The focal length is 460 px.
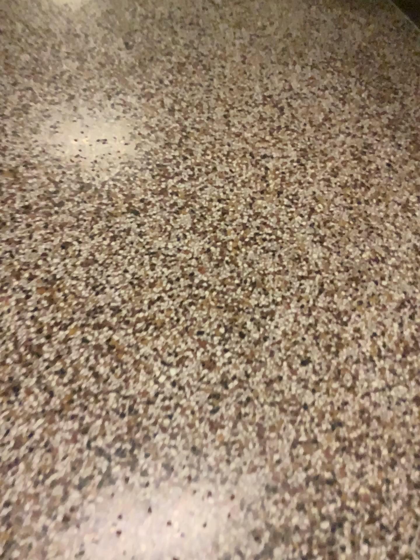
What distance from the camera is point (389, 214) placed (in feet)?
5.32

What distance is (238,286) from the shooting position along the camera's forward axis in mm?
1384

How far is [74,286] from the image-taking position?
52.3 inches

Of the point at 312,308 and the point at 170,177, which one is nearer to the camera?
the point at 312,308

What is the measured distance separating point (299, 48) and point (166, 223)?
132 centimetres

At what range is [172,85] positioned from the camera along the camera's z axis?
6.45ft

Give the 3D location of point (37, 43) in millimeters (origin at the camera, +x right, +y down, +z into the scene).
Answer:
(-767, -1028, 2053)

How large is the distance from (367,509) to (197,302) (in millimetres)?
671

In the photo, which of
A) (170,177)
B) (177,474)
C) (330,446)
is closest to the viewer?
(177,474)

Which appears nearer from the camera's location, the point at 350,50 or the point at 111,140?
the point at 111,140

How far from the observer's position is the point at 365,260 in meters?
1.49

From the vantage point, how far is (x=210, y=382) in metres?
1.20

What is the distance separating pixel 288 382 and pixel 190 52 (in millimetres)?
1627

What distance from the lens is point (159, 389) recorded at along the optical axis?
117cm

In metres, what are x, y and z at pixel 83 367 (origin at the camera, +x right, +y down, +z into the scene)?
(-0.33, 0.24, 1.19)

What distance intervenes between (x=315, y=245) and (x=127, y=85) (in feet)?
3.52

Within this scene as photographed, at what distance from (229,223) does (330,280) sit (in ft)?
1.23

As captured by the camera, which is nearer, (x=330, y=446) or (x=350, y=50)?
(x=330, y=446)

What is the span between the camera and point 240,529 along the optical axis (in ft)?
3.29

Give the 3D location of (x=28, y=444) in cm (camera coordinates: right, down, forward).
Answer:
(-42, 39, 107)

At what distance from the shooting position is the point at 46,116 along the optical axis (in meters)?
1.76

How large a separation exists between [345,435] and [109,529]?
0.59m

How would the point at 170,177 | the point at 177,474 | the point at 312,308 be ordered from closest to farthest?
the point at 177,474 → the point at 312,308 → the point at 170,177
